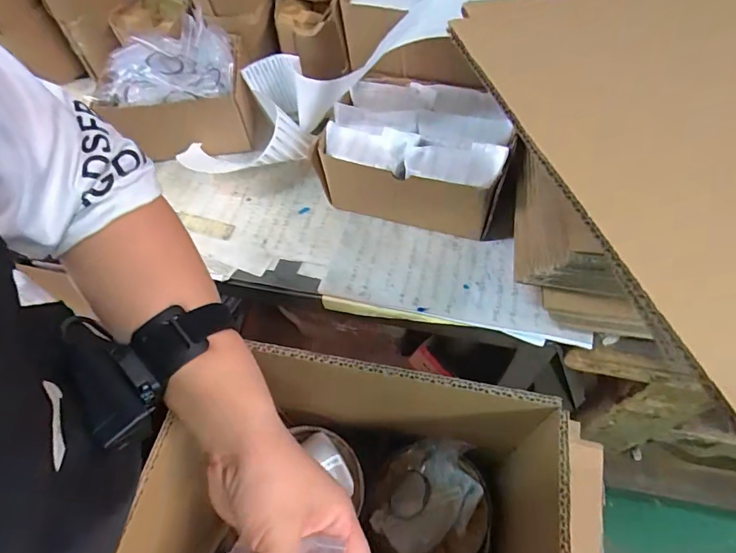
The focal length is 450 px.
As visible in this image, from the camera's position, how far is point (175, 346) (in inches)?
10.91

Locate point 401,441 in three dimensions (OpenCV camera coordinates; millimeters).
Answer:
(36, 175, 473)

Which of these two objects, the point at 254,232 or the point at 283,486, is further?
the point at 254,232

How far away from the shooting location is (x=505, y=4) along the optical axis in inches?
11.78

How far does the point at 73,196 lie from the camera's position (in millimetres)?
258

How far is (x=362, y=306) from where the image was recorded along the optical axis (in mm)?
501

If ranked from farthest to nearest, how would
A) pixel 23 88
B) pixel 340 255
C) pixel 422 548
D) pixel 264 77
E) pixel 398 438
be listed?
1. pixel 264 77
2. pixel 340 255
3. pixel 398 438
4. pixel 422 548
5. pixel 23 88

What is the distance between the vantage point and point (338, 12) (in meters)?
0.564

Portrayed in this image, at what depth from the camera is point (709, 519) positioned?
1004mm

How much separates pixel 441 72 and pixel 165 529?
0.522m

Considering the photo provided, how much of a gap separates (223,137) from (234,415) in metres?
0.455

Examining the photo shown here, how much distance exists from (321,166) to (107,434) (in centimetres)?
35.8

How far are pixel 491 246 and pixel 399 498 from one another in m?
0.288

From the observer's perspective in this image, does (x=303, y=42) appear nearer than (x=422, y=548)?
No

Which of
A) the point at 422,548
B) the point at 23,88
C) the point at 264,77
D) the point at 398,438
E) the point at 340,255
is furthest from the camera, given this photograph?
the point at 264,77

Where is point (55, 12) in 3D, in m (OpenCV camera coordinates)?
(-0.460, -0.390, 0.658)

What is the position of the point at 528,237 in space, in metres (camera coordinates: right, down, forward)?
(0.161, -0.039, 0.448)

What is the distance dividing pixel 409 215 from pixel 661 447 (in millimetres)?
743

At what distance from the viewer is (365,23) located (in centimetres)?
55.0

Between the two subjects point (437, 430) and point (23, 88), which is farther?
point (437, 430)

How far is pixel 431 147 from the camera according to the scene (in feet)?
1.645

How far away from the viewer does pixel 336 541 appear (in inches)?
10.72
